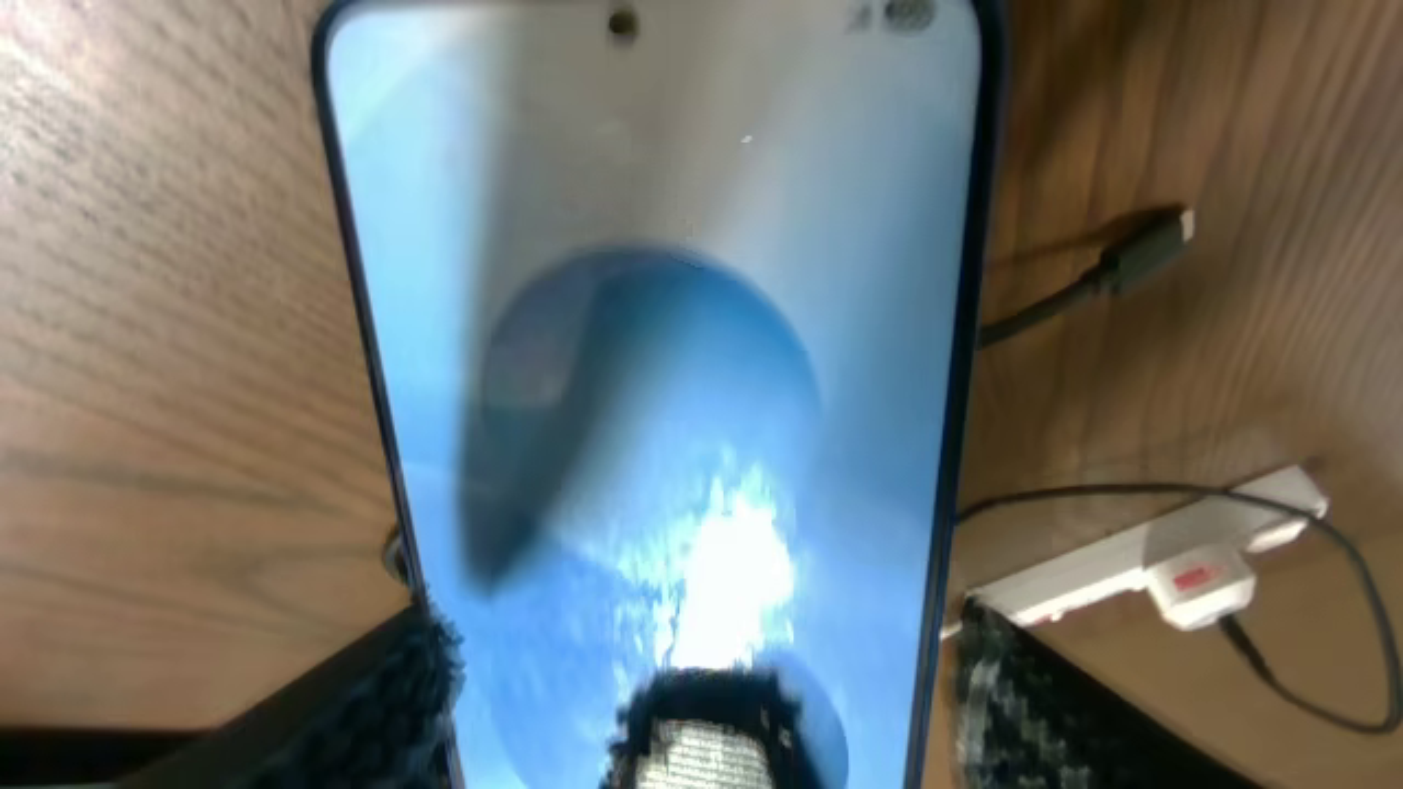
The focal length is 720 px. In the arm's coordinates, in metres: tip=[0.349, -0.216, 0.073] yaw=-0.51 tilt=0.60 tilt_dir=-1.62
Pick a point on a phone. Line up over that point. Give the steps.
Phone: at (685, 413)
Going straight down, the gripper lands at: (584, 234)
Gap right in the picture ≈ 0.004 m
Gap up in the picture ≈ 0.028 m (measured in the arm's xy plane; from this camera angle, the point appears below the landing spot)
Picture right, in the arm's axes = (cos(yaw), sin(yaw)) = (cos(-0.51), sin(-0.51)) = (0.873, -0.488)
Picture up, in the arm's axes = (-sin(yaw), cos(yaw)) = (0.488, 0.873)
Move = gap right · picture right + gap up · picture up = 0.004 · (0.873, -0.488) + 0.028 · (0.488, 0.873) = (0.017, 0.022) m
Goal = tip + move = (0.349, -0.216) + (0.017, 0.022) = (0.366, -0.194) m
Length of the move = √(0.017² + 0.022²) = 0.028 m
Lined up before moving (within 0.02 m)? 0.028 ≥ 0.02, so no
